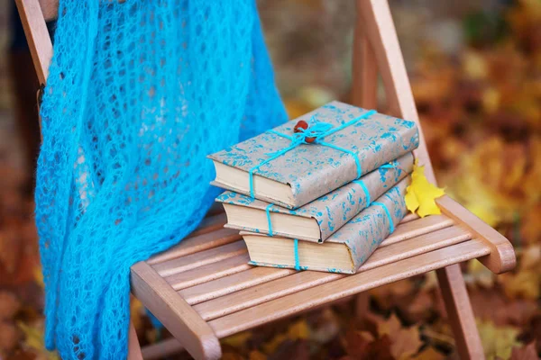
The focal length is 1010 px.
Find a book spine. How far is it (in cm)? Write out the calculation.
Location: (352, 165)
Edges: (293, 194), (417, 132)
Span in pixels = √((417 - 293)² + (194 - 132)²) = 139 px
Physical span ≈ 15.8 cm
Depth = focal length · physical span / span in pixels = 1010 · 15.8 / 139 = 114.8 cm
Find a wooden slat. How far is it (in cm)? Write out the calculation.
Location: (241, 259)
Edges: (168, 281), (452, 221)
Span in pixels = √((452 - 168)² + (281 - 221)²) = 290 px
Physical span ≈ 33.5 cm
Depth = focal length · physical span / span in pixels = 1010 · 33.5 / 290 = 116.7 cm
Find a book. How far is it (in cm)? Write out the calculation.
Location: (316, 158)
Edges: (214, 182), (416, 128)
Span in pixels = √((416 - 214)² + (182 - 128)²) = 209 px
Physical span ≈ 24.2 cm
Depth = focal length · physical span / span in pixels = 1010 · 24.2 / 209 = 116.9 cm
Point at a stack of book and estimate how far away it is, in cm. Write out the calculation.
Location: (319, 188)
Edges: (227, 222), (417, 145)
Span in pixels = √((417 - 227)² + (222 - 145)²) = 205 px
Physical span ≈ 23.4 cm
Depth = focal length · physical span / span in pixels = 1010 · 23.4 / 205 = 115.3 cm
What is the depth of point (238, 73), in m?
1.338
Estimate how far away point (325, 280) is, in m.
1.122
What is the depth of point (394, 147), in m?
1.205
